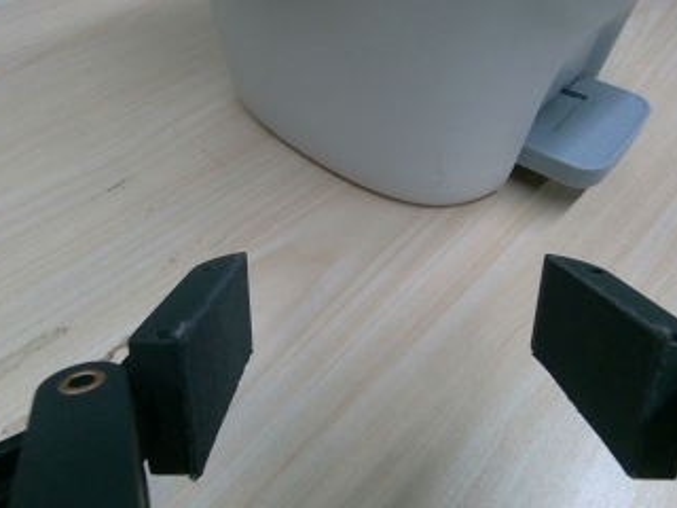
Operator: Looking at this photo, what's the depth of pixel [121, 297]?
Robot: 0.189 meters
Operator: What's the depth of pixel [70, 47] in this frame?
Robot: 0.309 meters
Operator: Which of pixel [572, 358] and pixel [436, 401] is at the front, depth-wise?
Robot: Pixel [572, 358]
